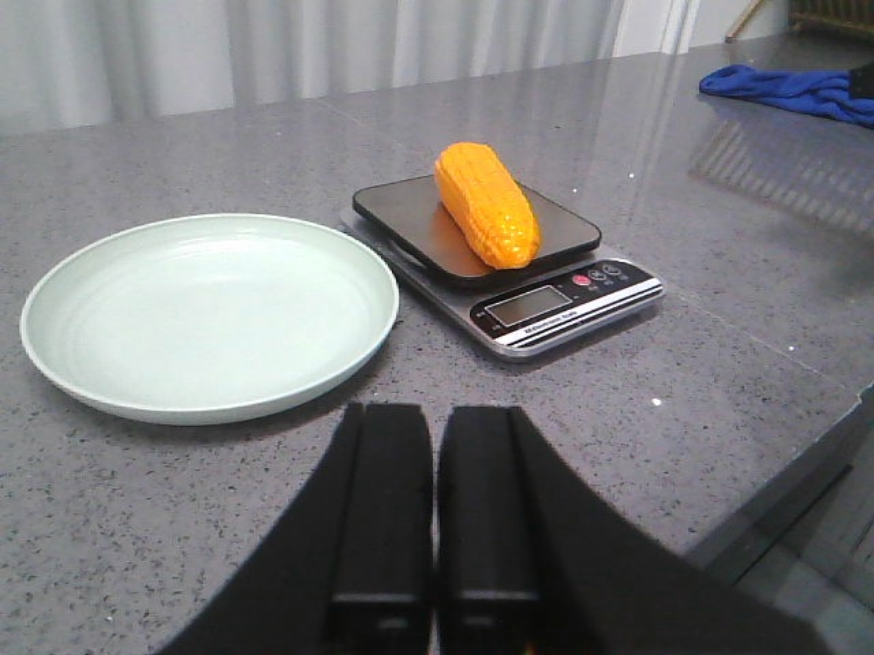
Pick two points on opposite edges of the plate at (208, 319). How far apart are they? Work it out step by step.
Physical size ~ 19.0 cm
Edge pixels: (21, 319), (393, 319)
Size in the image = 393 - 21 = 372 px
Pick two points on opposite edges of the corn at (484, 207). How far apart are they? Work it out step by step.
Physical size ~ 4.5 cm
Edge pixels: (458, 224), (518, 187)
Size in the image = sqrt((518 - 458)**2 + (224 - 187)**2) = 70 px
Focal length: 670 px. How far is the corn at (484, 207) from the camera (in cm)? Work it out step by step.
Distance from the camera = focal length * physical size / size in the image = 670 * 4.5 / 70 = 43.1 cm
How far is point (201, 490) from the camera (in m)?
0.295
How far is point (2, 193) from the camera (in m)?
0.527
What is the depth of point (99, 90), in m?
0.659
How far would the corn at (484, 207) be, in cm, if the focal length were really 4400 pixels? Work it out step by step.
Distance from the camera = focal length * physical size / size in the image = 4400 * 4.5 / 70 = 282.9 cm
